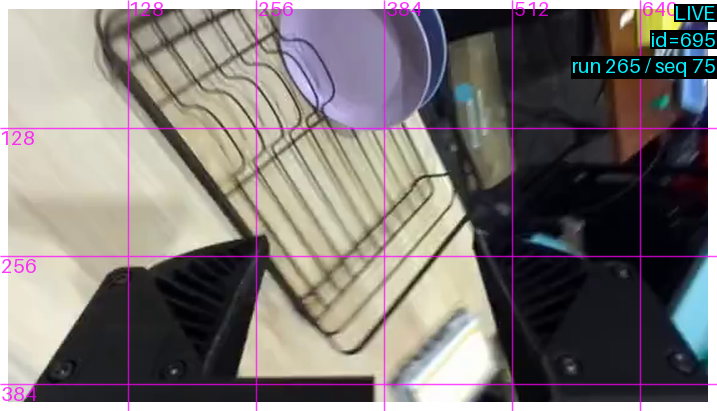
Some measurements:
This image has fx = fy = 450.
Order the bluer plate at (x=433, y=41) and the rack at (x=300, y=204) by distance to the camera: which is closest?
the bluer plate
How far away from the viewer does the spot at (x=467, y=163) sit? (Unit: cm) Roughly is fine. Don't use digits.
two hundred centimetres
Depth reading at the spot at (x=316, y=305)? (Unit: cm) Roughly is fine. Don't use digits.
fifty-seven centimetres
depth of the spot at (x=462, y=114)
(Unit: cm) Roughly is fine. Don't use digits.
one hundred ninety-three centimetres
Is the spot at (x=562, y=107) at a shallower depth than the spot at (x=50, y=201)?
no
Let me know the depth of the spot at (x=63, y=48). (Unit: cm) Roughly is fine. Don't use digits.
forty centimetres
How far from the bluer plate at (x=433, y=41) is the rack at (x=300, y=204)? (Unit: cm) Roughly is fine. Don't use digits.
twenty-four centimetres
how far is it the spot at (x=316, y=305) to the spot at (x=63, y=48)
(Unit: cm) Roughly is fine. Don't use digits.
thirty-eight centimetres
